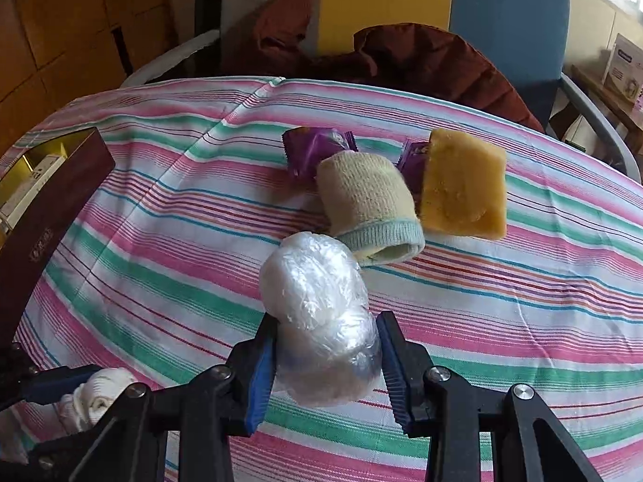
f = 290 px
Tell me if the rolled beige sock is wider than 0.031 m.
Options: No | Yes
Yes
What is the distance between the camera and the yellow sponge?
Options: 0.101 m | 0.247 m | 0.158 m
0.158 m
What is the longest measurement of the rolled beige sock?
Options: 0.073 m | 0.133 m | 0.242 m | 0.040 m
0.073 m
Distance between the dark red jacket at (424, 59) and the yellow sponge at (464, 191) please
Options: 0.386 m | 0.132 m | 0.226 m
0.386 m
